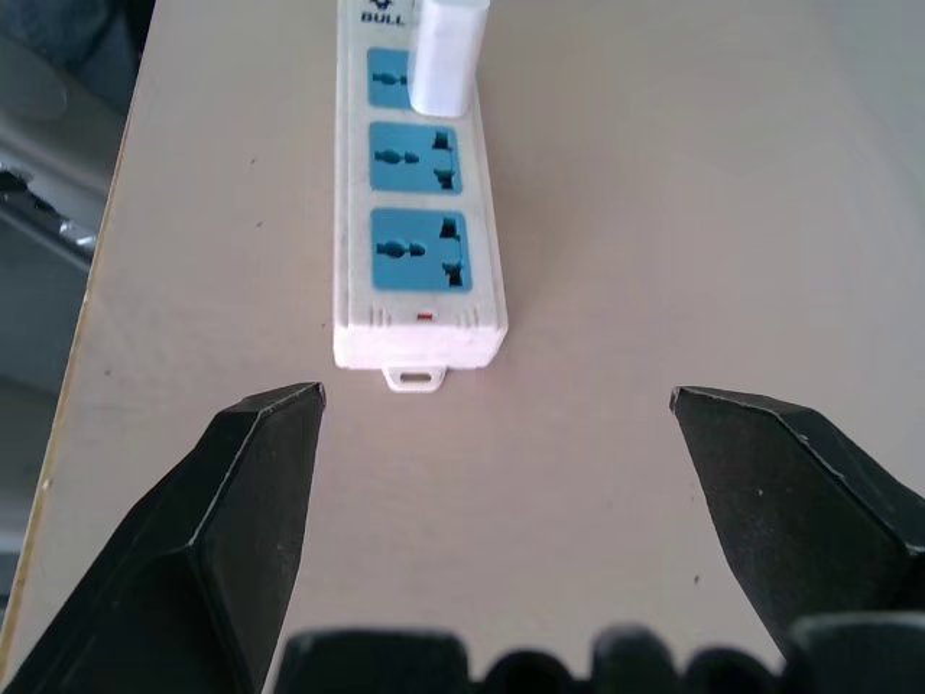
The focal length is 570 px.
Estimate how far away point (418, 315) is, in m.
0.180
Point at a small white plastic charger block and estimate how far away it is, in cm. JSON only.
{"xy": [451, 25], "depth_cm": 19.0}
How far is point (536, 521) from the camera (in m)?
0.204
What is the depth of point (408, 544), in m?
0.192
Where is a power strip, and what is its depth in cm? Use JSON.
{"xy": [419, 285], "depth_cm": 18.4}
